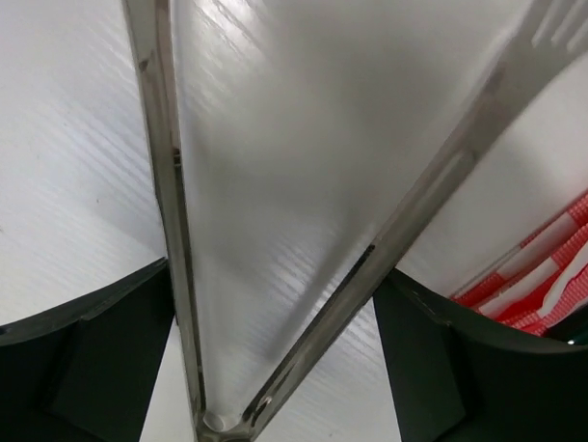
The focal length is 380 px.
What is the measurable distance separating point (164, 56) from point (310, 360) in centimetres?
13.7

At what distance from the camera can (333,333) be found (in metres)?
0.17

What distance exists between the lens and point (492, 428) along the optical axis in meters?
0.07

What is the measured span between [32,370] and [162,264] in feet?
0.23

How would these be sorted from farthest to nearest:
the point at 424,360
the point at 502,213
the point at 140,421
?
the point at 502,213
the point at 140,421
the point at 424,360

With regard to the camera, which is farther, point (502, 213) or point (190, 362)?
point (190, 362)

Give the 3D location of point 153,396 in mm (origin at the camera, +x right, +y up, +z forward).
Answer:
(-71, -88, 188)

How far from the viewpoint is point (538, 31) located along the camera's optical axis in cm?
11.1

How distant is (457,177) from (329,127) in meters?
0.05

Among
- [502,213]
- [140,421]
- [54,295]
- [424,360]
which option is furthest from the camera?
[54,295]

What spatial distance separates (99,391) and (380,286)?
0.10 meters

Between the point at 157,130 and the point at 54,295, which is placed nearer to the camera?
the point at 157,130

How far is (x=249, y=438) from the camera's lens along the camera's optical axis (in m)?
0.20

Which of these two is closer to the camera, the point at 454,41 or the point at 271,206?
the point at 454,41

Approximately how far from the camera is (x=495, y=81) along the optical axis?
4.61 inches

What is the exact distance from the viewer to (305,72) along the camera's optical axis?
11.7 cm

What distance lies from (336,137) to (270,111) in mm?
23

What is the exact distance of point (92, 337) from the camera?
0.285 feet

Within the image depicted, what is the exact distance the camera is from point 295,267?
15.1 centimetres

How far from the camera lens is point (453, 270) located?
149mm

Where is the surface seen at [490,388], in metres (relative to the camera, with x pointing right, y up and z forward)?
(0.033, -0.028, 0.063)

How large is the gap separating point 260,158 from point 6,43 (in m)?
0.09

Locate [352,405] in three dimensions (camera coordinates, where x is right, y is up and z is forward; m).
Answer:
(0.029, -0.093, 0.188)
